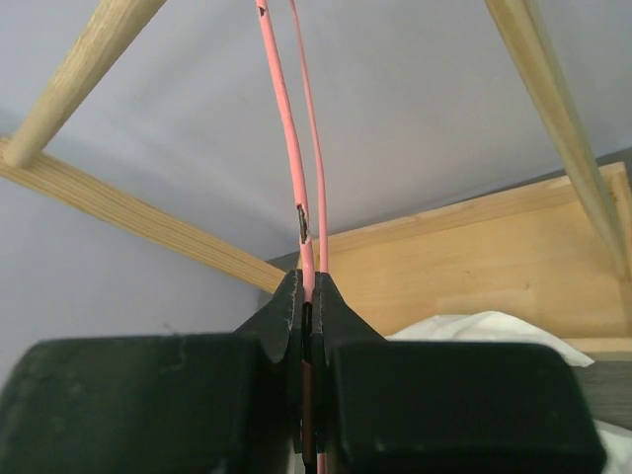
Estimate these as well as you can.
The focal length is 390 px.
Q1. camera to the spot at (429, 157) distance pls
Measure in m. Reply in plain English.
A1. The image puts the spot at (429, 157) at a depth of 0.604 meters.

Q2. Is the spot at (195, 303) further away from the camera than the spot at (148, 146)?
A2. Yes.

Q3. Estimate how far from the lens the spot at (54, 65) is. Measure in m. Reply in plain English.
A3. The camera is separated from the spot at (54, 65) by 0.521 meters.

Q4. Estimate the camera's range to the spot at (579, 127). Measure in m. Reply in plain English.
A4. From where the picture was taken, the spot at (579, 127) is about 0.288 meters away.

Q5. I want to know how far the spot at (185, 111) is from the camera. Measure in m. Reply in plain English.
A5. Seen from the camera, the spot at (185, 111) lies at a depth of 0.569 meters.

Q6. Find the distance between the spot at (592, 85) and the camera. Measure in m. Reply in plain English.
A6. The distance between the lens and the spot at (592, 85) is 0.466 meters.

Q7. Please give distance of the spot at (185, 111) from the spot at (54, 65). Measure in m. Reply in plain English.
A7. A string stretched from the spot at (185, 111) to the spot at (54, 65) would measure 0.176 meters.

